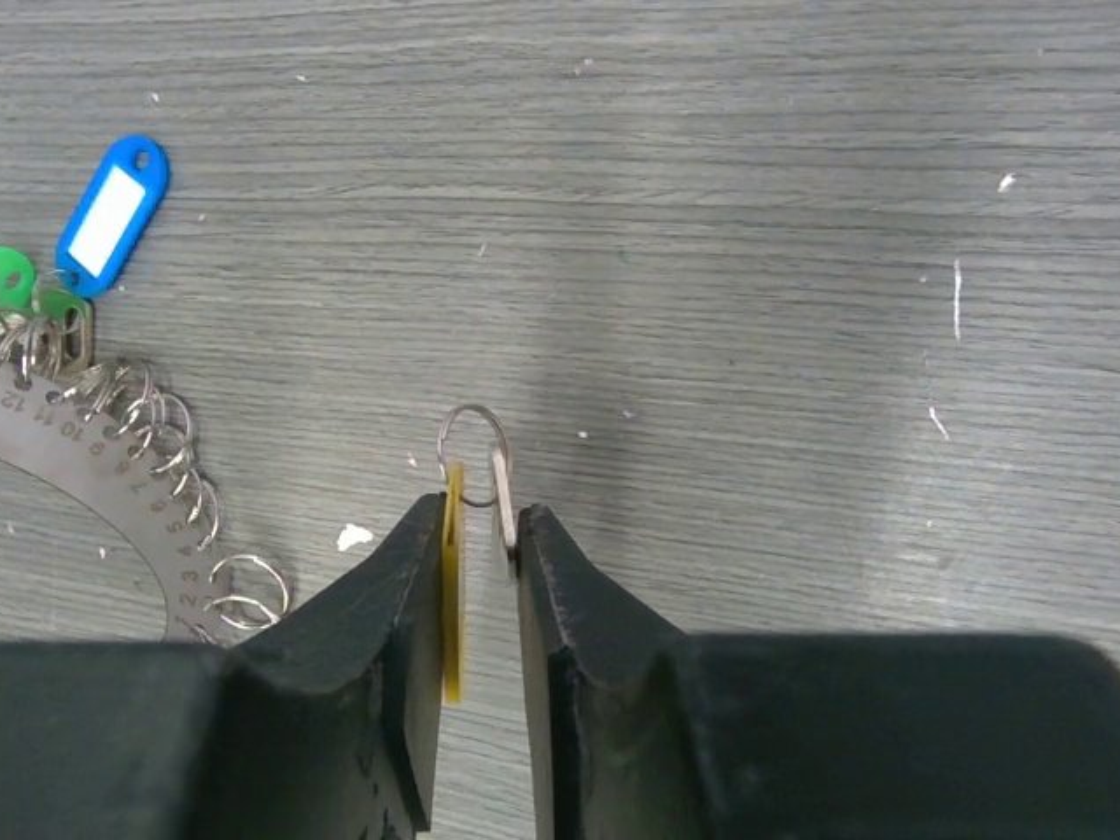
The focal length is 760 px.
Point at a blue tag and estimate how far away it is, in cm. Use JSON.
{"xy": [121, 196], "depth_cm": 20.4}
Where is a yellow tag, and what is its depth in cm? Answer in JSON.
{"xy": [452, 541], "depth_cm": 13.3}
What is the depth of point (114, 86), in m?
0.208
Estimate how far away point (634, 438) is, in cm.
18.0
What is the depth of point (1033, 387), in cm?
15.7
